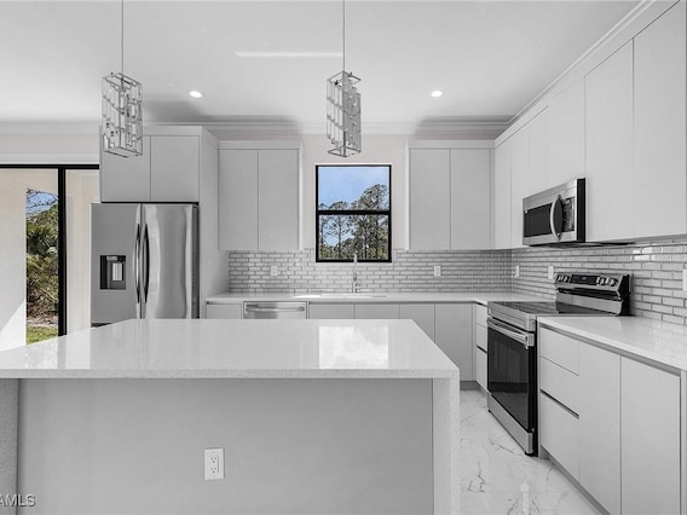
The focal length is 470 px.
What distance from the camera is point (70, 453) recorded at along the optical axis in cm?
181

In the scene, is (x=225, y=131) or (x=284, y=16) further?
(x=225, y=131)

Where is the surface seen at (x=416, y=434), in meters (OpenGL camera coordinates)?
(0.29, -0.70, -1.84)

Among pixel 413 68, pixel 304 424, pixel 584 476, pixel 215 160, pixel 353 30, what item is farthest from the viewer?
pixel 215 160

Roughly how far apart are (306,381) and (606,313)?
6.78 ft

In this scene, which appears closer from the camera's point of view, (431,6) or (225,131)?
(431,6)

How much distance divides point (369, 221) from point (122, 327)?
3006mm

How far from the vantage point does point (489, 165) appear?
179 inches

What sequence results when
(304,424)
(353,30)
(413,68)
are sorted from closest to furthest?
(304,424)
(353,30)
(413,68)

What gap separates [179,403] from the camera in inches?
71.9

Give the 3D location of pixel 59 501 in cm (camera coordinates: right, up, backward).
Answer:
(-110, -95, -181)

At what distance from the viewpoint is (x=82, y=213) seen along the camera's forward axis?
4.92m

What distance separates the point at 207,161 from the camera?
4257 mm

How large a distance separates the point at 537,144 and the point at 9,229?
205 inches

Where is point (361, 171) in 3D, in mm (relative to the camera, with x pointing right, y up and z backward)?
(184, 911, -4928)

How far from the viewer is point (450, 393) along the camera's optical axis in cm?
157

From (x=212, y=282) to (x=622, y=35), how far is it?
11.7ft

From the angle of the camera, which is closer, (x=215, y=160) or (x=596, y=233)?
(x=596, y=233)

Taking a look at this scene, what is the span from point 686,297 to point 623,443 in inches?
35.6

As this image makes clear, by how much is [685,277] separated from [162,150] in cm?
391

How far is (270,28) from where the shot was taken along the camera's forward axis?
283cm

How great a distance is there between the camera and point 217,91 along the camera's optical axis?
12.7 feet

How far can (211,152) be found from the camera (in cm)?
435
